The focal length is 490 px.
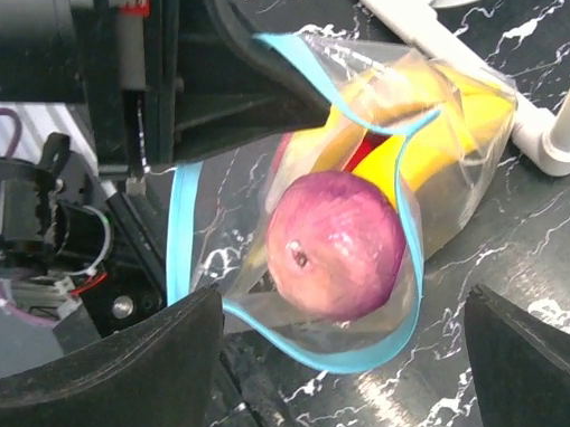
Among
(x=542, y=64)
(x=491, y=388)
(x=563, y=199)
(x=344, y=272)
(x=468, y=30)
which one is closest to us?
(x=491, y=388)

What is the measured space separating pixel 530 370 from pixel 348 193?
14.1 cm

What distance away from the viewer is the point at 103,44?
14.1 centimetres

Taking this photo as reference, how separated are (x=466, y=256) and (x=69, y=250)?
325 mm

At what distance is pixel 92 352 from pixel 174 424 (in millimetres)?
27

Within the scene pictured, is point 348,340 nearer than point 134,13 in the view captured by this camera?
No

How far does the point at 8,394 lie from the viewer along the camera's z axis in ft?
0.235

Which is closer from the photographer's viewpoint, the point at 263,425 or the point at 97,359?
the point at 97,359

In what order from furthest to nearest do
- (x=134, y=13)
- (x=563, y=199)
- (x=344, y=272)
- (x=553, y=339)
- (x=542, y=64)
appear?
(x=542, y=64), (x=563, y=199), (x=344, y=272), (x=134, y=13), (x=553, y=339)

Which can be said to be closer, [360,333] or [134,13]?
[134,13]

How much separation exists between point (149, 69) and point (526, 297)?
1.010 feet

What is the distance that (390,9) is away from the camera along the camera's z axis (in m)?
0.401

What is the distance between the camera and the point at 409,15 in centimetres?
39.3

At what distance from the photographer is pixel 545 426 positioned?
0.081 m

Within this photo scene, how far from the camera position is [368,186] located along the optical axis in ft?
0.745

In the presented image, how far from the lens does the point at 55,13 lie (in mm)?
149

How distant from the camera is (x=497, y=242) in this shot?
35.7 cm

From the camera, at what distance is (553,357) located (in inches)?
3.22

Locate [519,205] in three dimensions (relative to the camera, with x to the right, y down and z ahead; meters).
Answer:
(0.182, -0.007, 0.357)

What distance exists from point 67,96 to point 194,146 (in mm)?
56

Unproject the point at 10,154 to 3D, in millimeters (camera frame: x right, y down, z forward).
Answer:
(-286, -61, 554)

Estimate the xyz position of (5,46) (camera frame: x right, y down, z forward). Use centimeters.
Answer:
(-7.8, -4.7, 15.0)

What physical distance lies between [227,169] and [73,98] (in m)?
0.289
